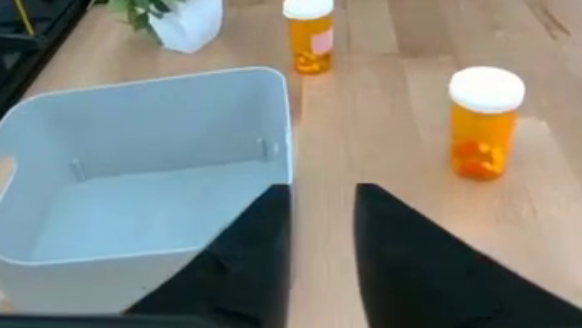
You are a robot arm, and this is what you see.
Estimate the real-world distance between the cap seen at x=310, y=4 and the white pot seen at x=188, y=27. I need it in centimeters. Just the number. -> 13.0
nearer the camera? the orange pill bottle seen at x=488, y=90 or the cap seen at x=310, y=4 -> orange pill bottle
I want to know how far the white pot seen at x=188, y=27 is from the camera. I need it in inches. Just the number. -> 21.2
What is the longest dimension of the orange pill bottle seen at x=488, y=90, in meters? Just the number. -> 0.074
